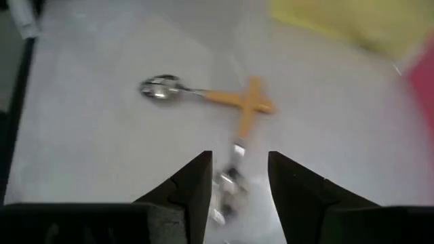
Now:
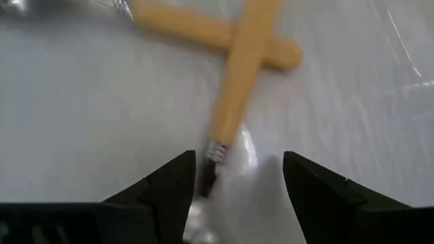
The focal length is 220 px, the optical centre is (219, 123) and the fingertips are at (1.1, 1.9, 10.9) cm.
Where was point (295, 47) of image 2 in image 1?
[272, 102]
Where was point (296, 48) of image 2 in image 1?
[273, 104]
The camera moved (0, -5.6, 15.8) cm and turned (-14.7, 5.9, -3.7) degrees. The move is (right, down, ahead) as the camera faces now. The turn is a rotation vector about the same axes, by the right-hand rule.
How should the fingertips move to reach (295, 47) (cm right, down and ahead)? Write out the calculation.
Same point in image 1: (272, 102)
Lens distortion: small
Corrected for the turn = (272, 102) rotated by (14.7, -5.9, 3.7) degrees = (254, 46)
Disparity in x = 254 - 295 = -41 px
Pixels from centre = 254 - 219 = 35 px
Depth = (focal length * move right - pixels from centre * move ahead) / disparity = (220 * 0 - 35 * 15.8) / (-41) = (0 - 553) / (-41) = -553 / (-41) = 13.5 cm
Right of the camera = (x - centre x) * depth / focal length = (295 - 219) * 13.5 / 220 = 4.7 cm
Down from the camera = (y - centre y) * depth / focal length = (47 - 123) * 13.5 / 220 = -4.7 cm
From the fingertips = (right, down, depth) - fingertips = (4.7, -4.7, 13.5) - (1.1, 1.9, 10.9) = (3.6, -6.6, 2.6) cm
If I closed now, would that point be between the fingertips? no
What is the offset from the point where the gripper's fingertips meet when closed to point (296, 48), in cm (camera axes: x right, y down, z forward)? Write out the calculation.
Same point in image 1: (273, 104)
Lens distortion: small
Corrected for the turn = (273, 104) rotated by (14.7, -5.9, 3.7) degrees = (255, 49)
Disparity in x = 255 - 296 = -41 px
Pixels from centre = 255 - 219 = 36 px
Depth = (focal length * move right - pixels from centre * move ahead) / disparity = (220 * 0 - 36 * 15.8) / (-41) = (0 - 568.8) / (-41) = -568.8 / (-41) = 13.9 cm
Right of the camera = (x - centre x) * depth / focal length = (296 - 219) * 13.9 / 220 = 4.9 cm
Down from the camera = (y - centre y) * depth / focal length = (48 - 123) * 13.9 / 220 = -4.7 cm
From the fingertips = (right, down, depth) - fingertips = (4.9, -4.7, 13.9) - (1.1, 1.9, 10.9) = (3.8, -6.6, 3.0) cm
If I closed now, would that point be between the fingertips? no
